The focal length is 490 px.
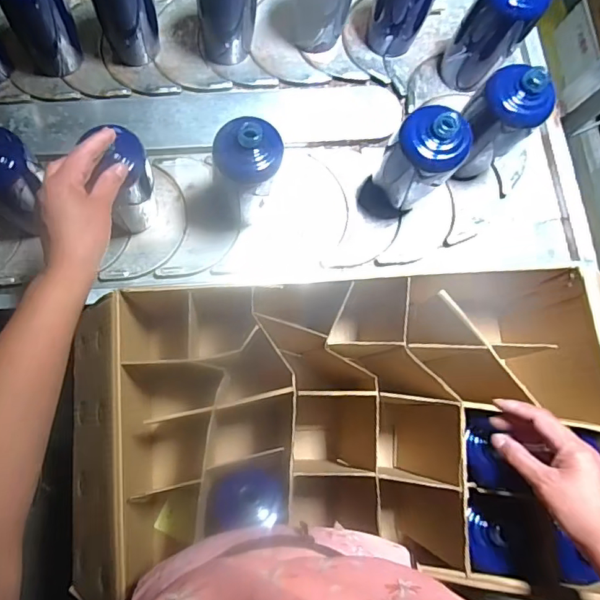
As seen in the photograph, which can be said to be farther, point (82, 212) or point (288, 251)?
point (288, 251)

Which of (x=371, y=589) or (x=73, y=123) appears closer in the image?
(x=371, y=589)

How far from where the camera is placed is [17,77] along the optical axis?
683 mm

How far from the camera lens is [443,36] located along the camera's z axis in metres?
0.789

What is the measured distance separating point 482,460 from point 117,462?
404mm

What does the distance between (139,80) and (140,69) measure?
0.020 m

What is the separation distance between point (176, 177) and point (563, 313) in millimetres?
540

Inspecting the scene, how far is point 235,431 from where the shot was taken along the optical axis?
2.215 feet

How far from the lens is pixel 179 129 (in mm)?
690

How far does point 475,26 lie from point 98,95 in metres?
0.549

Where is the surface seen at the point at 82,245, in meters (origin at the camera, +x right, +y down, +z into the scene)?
(-0.188, -0.047, 0.396)

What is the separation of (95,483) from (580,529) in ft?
1.601

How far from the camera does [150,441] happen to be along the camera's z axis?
2.247ft

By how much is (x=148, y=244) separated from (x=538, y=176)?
1.910 feet

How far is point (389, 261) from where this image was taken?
2.320ft

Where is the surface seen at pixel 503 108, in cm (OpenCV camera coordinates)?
(23.1, -22.5, 59.9)

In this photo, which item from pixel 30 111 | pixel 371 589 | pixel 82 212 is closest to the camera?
pixel 371 589

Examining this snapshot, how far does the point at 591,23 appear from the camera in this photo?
151.8cm

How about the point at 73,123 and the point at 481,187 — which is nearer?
the point at 73,123

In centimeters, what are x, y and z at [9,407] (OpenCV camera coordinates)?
(-20.7, 7.6, 32.7)

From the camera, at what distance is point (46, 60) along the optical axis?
0.670 metres

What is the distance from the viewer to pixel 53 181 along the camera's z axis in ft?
1.316

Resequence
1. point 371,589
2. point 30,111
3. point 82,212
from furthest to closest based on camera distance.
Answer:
1. point 30,111
2. point 82,212
3. point 371,589
